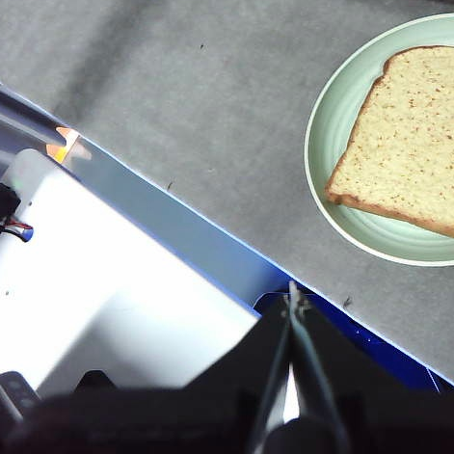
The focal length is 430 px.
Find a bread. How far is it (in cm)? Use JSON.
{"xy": [427, 143], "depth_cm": 31.9}
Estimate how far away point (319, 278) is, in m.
0.35
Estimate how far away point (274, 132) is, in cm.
40.2
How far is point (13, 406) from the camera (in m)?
0.33
